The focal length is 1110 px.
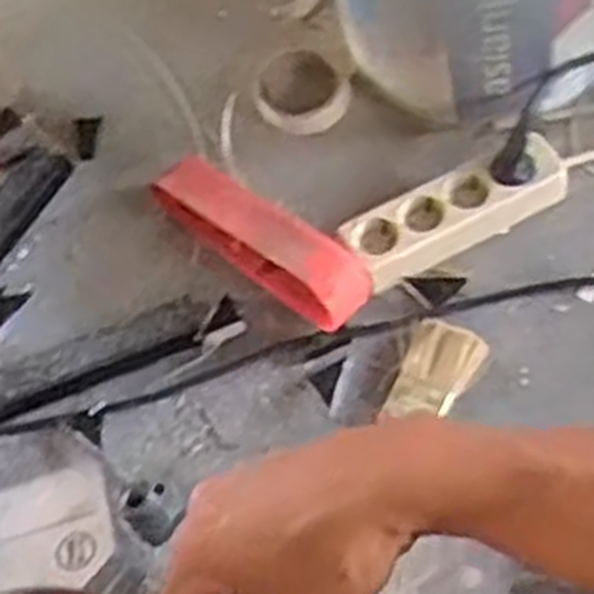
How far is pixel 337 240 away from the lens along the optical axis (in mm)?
905

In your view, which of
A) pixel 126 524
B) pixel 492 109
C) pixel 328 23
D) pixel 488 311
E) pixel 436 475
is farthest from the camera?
pixel 328 23

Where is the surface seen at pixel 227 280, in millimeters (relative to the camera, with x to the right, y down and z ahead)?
(-60, -14, 978)

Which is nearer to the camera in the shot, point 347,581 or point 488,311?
point 347,581

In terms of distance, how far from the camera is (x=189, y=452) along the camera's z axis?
885 millimetres

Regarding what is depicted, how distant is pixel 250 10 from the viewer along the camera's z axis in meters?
1.16

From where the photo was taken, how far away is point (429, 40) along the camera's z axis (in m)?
0.94

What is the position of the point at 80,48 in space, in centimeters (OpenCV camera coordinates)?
(-21.3, -24.6, 113.2)

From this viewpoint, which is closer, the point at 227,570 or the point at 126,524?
the point at 227,570

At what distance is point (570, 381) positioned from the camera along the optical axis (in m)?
0.85

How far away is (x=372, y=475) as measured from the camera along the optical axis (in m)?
0.42

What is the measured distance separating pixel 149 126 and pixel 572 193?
0.41m

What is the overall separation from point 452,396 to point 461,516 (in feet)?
1.45

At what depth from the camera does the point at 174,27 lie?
114.3cm

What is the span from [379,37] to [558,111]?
0.17 m

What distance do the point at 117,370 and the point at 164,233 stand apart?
14.9 cm

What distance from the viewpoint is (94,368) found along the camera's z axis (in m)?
0.91

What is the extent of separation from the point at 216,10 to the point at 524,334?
500 mm

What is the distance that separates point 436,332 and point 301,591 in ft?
1.57

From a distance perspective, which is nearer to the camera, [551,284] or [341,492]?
[341,492]

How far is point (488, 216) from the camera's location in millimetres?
923

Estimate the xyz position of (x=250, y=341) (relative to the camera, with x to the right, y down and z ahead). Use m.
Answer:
(-0.038, 0.037, 0.929)

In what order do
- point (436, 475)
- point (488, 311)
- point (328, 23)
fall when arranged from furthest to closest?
point (328, 23) → point (488, 311) → point (436, 475)
